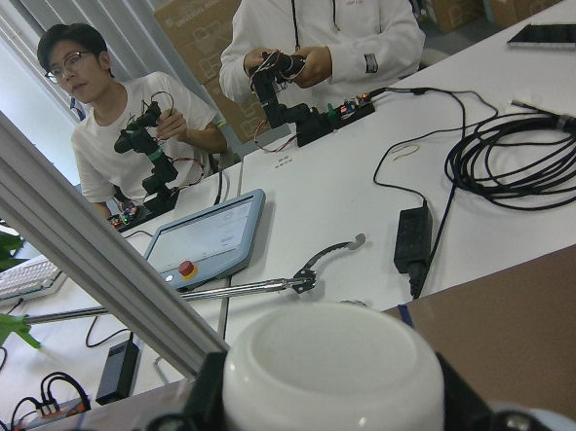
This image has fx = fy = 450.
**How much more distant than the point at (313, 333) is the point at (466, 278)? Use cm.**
I'd say 47.5 cm.

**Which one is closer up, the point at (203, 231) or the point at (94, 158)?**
Should be the point at (203, 231).

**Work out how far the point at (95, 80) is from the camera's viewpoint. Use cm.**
Somewhere near 134.4 cm.

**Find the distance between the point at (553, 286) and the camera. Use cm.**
Looks like 45.8 cm.

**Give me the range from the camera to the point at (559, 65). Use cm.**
About 82.5 cm.

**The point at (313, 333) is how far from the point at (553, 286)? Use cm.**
About 42.1 cm, straight-line.

